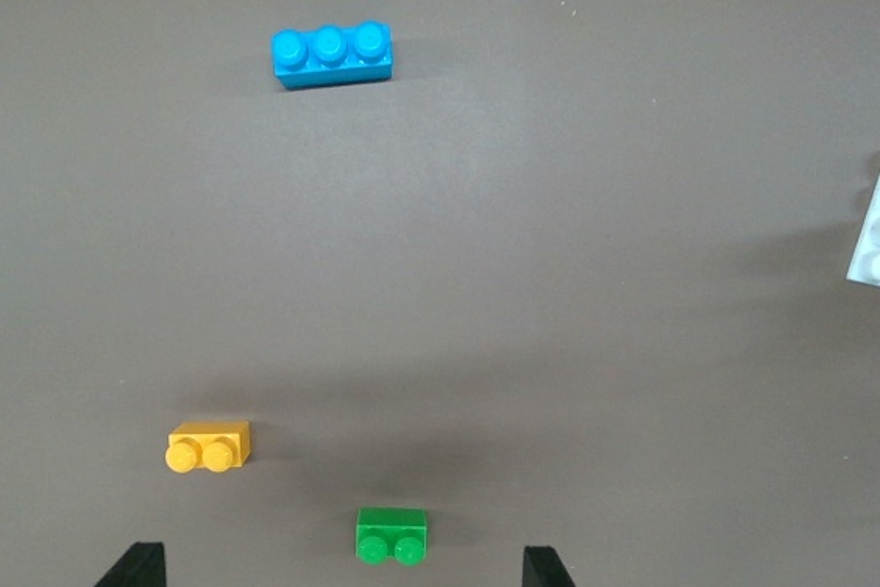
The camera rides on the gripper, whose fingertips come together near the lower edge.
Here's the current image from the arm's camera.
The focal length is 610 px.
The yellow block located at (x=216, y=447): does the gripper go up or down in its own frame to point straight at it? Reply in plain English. For pointing at the yellow block located at (x=216, y=447), the required vertical shift in the gripper's frame is down.
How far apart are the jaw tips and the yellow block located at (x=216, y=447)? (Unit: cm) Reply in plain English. Right now, the yellow block located at (x=216, y=447) is 37.7 centimeters from the gripper tips.
